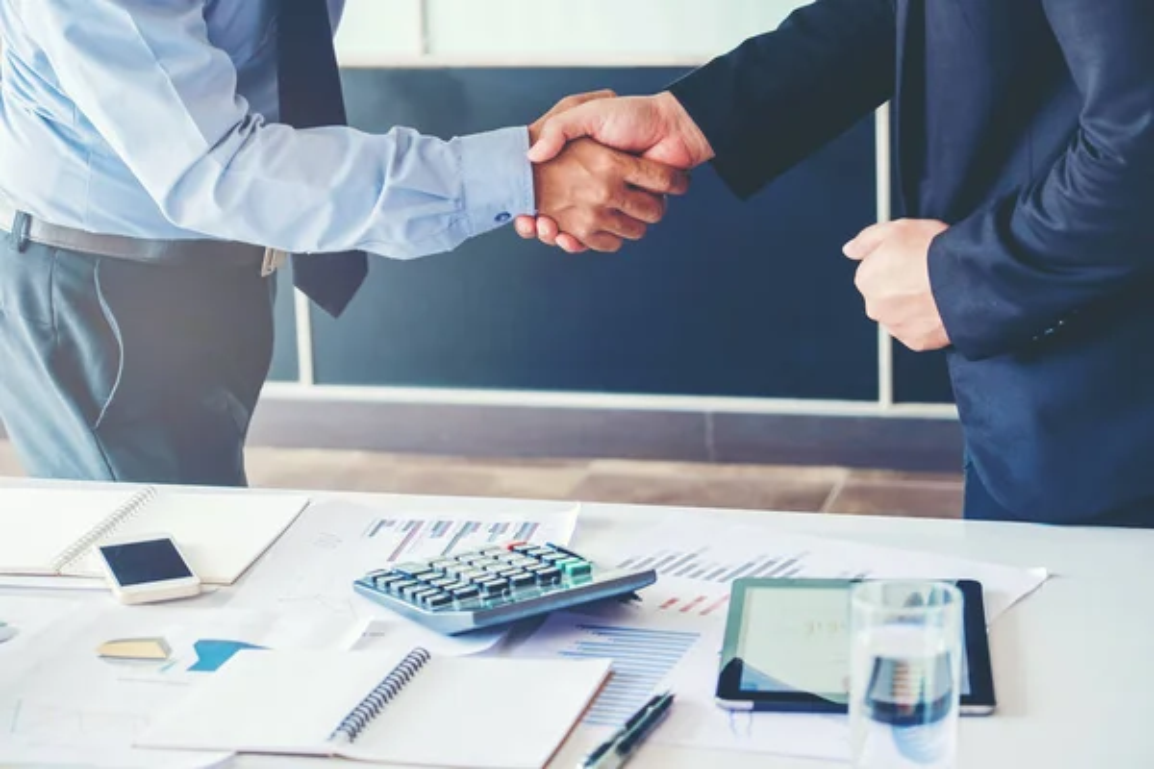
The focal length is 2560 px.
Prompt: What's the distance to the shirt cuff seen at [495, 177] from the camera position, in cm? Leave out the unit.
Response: 244.6

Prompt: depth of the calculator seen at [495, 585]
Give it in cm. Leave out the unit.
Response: 179.1

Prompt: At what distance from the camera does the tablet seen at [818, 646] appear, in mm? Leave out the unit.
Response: 1730

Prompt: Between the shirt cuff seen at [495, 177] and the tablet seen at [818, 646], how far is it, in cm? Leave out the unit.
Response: 84.4

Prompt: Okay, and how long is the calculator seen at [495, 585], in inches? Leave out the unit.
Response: 8.3

